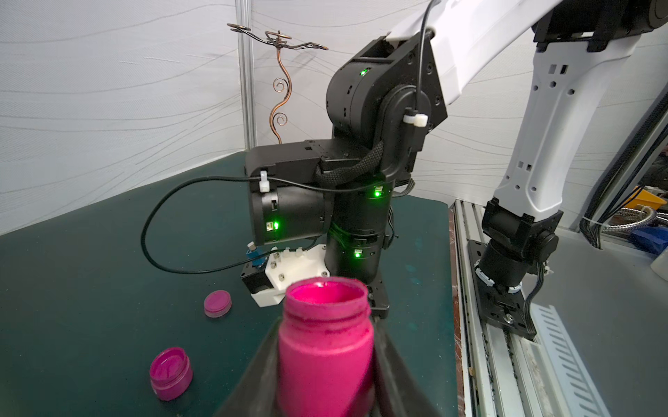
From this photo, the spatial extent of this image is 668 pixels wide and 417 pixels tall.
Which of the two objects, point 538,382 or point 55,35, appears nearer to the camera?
point 538,382

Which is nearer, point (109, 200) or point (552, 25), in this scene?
point (552, 25)

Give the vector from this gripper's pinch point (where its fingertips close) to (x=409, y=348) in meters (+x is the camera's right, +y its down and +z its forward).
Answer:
(0.100, 0.123, 0.199)

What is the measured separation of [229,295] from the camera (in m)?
0.334

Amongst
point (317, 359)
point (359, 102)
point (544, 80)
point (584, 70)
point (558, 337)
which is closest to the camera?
point (317, 359)

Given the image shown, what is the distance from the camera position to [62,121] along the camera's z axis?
1.393ft

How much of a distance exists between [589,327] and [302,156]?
19.09 inches

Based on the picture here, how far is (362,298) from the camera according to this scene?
0.078m

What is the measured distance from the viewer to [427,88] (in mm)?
167

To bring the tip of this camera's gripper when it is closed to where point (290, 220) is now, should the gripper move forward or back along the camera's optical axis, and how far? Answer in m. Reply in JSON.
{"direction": "forward", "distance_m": 0.084}

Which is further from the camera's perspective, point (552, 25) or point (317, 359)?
point (552, 25)

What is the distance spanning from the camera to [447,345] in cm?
30.4

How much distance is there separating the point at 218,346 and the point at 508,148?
72.1 centimetres

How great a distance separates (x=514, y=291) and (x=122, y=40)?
85.0cm

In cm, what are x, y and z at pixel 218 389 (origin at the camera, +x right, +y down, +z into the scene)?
(-11.4, 18.0, 23.9)

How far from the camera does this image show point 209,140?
0.727 m

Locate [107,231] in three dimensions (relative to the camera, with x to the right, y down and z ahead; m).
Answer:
(-0.400, 0.051, 0.419)

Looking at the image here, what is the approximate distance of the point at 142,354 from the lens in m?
0.258

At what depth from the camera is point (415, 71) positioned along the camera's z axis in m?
0.163

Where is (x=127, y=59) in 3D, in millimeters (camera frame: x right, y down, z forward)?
(-426, -280, 490)

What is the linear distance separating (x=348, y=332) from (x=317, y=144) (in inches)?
5.78

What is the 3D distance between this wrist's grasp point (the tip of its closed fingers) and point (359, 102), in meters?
0.138

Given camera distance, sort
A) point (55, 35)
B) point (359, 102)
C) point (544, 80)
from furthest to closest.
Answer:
point (55, 35), point (544, 80), point (359, 102)

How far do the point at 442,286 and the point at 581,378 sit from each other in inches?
6.79

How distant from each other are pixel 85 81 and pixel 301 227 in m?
0.559

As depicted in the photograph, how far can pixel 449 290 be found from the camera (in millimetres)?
385

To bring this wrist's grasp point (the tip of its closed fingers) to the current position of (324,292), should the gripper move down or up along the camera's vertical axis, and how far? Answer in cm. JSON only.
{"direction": "up", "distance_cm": 1.8}
